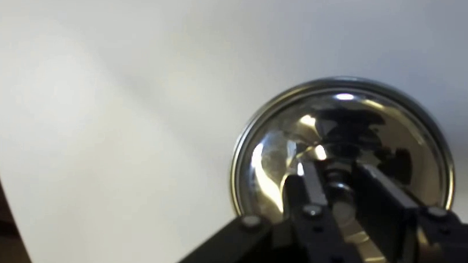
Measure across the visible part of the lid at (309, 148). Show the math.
Real size ≈ 8.6 cm
Edge pixels: (234, 155), (444, 138)
Apparent size = √((444 - 234)² + (155 - 138)²) = 211 px
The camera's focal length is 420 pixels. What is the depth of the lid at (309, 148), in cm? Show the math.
Distance = focal length · real size / apparent size = 420 · 8.6 / 211 = 17.1 cm
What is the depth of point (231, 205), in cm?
19.6
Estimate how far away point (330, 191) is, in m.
0.17
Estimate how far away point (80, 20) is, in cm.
18.0
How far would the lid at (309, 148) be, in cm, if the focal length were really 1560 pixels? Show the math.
Distance = focal length · real size / apparent size = 1560 · 8.6 / 211 = 63.6 cm
